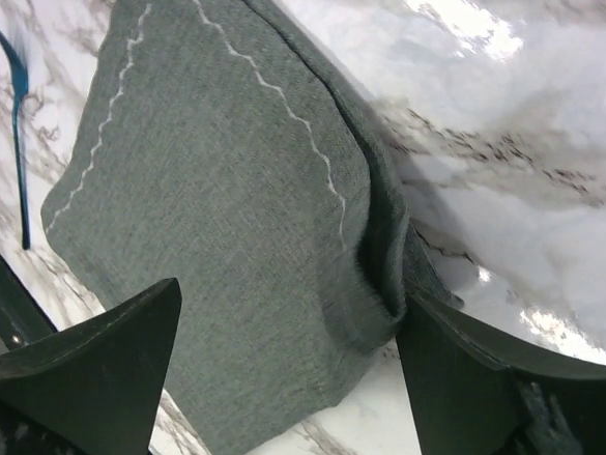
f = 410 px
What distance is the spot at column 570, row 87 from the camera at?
14 centimeters

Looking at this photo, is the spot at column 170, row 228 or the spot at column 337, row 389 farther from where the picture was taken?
The spot at column 170, row 228

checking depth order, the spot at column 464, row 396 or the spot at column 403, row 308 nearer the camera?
The spot at column 464, row 396

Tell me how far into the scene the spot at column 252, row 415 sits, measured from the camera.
26 centimeters

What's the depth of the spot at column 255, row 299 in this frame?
24 centimeters

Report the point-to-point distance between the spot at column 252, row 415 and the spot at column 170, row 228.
13 centimeters

